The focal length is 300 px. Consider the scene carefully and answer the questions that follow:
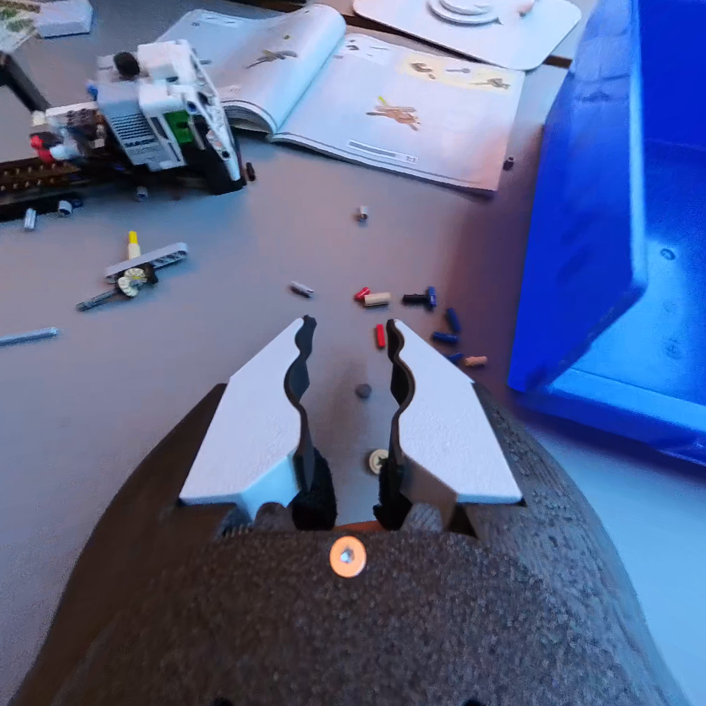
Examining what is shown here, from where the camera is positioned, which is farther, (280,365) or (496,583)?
(280,365)

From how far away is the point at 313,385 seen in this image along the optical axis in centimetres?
17.7

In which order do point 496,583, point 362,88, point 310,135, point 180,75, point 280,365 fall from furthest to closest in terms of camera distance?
point 362,88
point 310,135
point 180,75
point 280,365
point 496,583

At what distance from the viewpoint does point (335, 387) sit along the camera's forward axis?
0.177m

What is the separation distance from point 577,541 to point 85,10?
59.0 centimetres

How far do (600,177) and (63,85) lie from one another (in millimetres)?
458

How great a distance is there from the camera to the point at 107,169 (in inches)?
8.17

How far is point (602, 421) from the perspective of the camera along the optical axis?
0.134 metres

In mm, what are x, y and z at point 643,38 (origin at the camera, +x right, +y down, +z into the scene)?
(208, -226, 213)

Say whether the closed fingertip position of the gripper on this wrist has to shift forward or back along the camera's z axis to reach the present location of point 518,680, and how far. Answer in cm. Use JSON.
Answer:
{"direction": "back", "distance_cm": 11.4}

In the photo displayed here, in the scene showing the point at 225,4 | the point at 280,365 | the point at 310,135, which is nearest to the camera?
the point at 280,365

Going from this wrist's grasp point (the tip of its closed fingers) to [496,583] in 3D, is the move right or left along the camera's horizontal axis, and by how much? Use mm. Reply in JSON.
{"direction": "right", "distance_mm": 23}

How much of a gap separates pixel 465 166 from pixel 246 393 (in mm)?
260

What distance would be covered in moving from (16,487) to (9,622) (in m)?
0.060

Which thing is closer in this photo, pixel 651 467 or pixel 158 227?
pixel 651 467

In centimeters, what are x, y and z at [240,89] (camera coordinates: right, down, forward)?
(-9.4, -22.1, 24.9)

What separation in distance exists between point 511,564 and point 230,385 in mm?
81

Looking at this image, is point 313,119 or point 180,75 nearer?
point 180,75

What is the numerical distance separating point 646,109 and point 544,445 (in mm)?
295

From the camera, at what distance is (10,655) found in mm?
131

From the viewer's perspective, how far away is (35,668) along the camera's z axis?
42mm

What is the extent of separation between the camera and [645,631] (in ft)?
0.433

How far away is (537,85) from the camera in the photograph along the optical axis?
29.1 centimetres

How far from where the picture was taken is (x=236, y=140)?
257mm

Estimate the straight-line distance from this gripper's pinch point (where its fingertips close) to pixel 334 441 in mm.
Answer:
67

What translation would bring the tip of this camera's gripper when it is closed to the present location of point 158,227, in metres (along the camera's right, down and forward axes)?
(-0.146, -0.080, 0.071)

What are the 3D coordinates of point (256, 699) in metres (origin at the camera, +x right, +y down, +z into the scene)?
(-0.012, 0.043, 0.037)
